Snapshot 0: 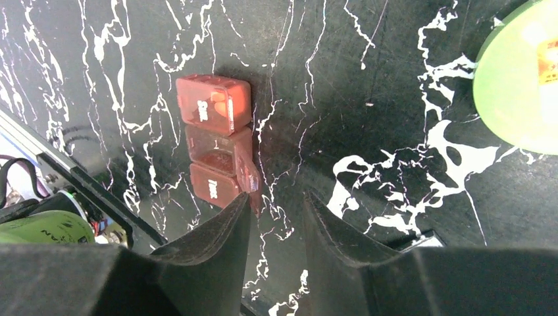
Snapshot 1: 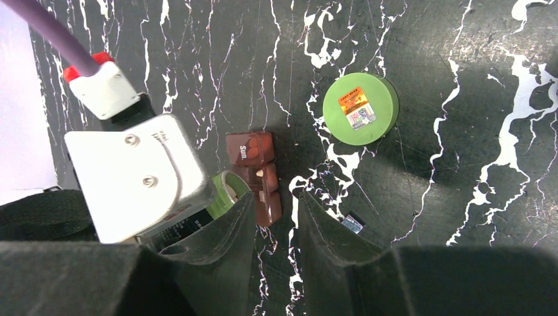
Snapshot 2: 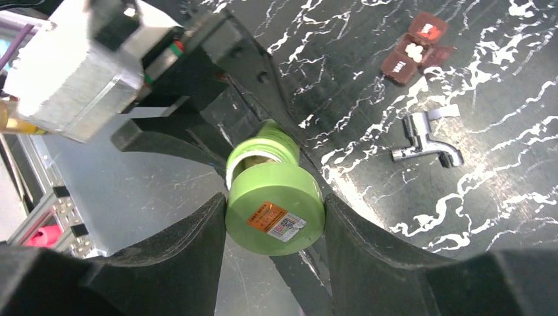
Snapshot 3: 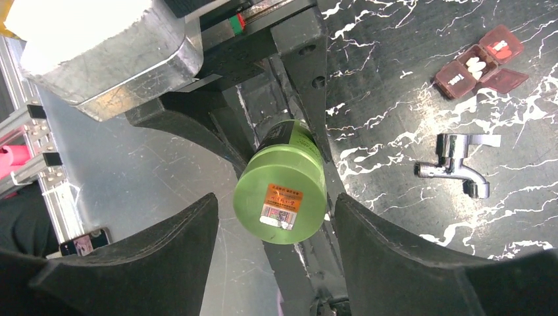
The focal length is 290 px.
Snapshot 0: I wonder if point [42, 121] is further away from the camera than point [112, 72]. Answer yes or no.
yes
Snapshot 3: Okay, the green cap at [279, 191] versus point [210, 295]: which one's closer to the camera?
green cap at [279, 191]
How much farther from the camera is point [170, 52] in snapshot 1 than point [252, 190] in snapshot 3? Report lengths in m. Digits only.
0.162
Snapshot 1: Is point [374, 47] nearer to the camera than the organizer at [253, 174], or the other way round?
point [374, 47]
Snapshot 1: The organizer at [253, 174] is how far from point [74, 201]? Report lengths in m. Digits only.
0.135
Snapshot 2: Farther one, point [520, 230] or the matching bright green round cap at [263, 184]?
point [520, 230]
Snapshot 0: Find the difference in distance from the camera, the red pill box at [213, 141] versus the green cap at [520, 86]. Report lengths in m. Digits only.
0.086
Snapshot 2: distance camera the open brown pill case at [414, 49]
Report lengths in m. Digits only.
0.375
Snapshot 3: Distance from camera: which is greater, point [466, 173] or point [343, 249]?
point [466, 173]
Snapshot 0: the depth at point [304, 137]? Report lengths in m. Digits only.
0.161
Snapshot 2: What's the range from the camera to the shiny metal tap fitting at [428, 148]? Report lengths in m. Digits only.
0.363
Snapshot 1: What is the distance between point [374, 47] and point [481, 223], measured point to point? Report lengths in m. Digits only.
0.136
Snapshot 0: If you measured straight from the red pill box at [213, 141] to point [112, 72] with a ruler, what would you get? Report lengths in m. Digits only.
0.127
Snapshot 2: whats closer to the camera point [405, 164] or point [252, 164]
point [252, 164]
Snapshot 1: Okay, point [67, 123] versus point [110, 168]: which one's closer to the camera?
point [110, 168]
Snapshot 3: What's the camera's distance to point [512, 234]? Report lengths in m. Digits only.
0.348
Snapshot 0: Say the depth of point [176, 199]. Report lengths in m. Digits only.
0.267
